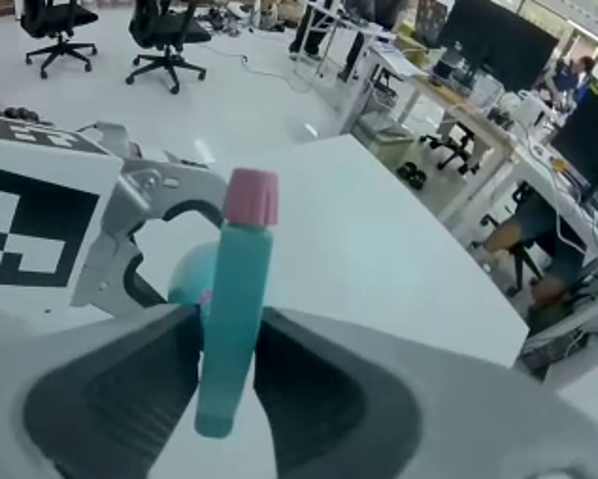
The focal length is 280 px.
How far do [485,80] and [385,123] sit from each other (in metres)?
0.777

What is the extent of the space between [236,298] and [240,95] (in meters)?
2.259

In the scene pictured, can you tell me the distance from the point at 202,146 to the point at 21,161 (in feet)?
5.427

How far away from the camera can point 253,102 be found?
78.18 inches

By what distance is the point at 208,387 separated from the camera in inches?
4.02

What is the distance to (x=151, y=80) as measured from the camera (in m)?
1.749

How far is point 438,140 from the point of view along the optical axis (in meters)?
2.341

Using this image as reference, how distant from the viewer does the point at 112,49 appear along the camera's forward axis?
180.9cm

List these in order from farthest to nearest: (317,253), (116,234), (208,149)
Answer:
(208,149)
(317,253)
(116,234)

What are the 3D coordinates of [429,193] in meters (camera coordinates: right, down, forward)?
(0.933, -0.294, 2.020)

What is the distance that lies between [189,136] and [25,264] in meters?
1.701

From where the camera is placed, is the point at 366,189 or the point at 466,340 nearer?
the point at 466,340

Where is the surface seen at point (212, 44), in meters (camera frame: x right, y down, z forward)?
(-0.840, -2.015, 2.404)

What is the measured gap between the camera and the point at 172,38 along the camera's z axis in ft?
4.833

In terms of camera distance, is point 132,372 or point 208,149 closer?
point 132,372

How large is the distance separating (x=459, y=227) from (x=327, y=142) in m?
1.685

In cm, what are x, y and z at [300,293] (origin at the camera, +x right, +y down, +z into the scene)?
(0.3, 7.5, 41.6)

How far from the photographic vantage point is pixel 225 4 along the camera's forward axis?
307.6 cm

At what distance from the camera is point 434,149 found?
94.93 inches

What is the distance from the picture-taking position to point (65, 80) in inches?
55.96

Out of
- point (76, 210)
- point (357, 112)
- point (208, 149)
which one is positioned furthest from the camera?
point (357, 112)

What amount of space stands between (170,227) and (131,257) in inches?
9.63

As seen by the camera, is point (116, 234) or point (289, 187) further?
point (289, 187)
